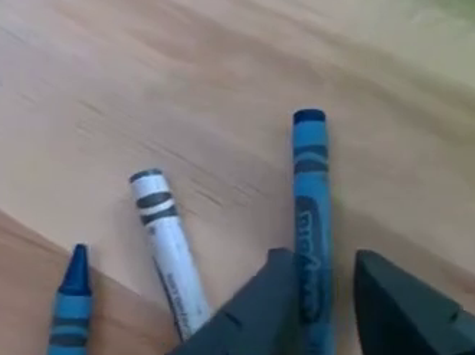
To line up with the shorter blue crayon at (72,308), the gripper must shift left.
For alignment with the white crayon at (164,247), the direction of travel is left.
